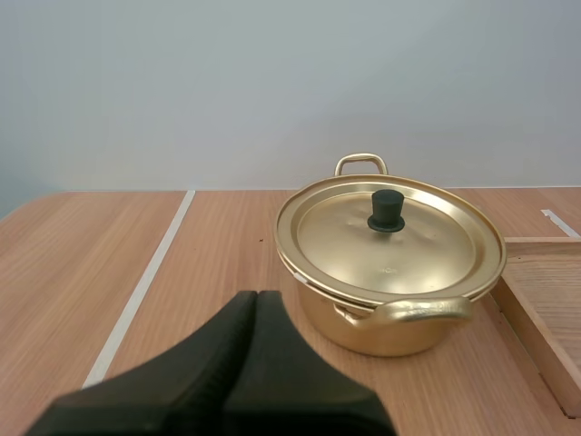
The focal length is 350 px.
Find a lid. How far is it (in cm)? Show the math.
Pixel: (369, 240)
Opposite edges: (293, 195), (484, 292)
Size in the image = √((484 - 293)² + (292 - 195)²) = 214 px
Real size ≈ 16.7 cm
Depth = focal length × real size / size in the image = 350 × 16.7 / 214 = 27.3 cm
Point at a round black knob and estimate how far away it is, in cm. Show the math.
Pixel: (386, 220)
Opposite edges: (386, 189), (386, 232)
Size in the image = 232 - 189 = 43 px
Real size ≈ 3.2 cm
Depth = focal length × real size / size in the image = 350 × 3.2 / 43 = 26.0 cm
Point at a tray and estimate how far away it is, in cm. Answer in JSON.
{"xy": [537, 294], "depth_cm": 29.6}
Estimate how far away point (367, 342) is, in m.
0.242
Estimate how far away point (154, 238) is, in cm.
39.1
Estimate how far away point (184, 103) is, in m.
0.419
